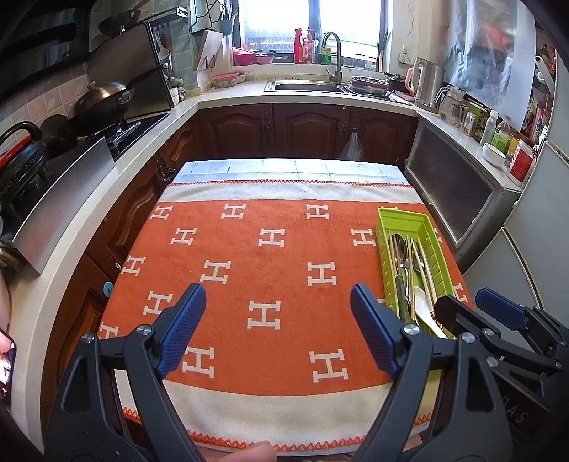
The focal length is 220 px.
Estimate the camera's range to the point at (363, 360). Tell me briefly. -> It's roughly 23.7 centimetres from the lens.
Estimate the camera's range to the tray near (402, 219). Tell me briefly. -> It's roughly 38.7 centimetres from the lens.
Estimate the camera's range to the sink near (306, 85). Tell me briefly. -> It's roughly 106.0 centimetres from the lens.
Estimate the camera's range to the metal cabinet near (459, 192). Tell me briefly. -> It's roughly 63.0 centimetres from the lens.
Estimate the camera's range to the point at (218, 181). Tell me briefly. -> It's roughly 53.0 centimetres from the lens.
